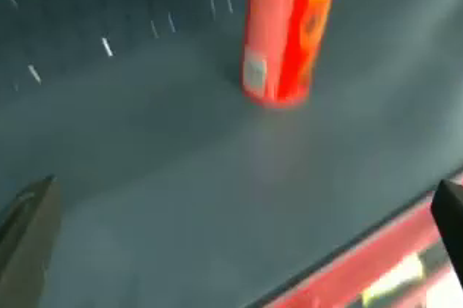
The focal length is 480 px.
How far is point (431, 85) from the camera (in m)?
0.47
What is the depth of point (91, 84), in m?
0.46
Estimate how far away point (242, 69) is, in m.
0.44
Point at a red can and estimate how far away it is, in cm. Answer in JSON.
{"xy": [289, 18], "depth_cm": 37.7}
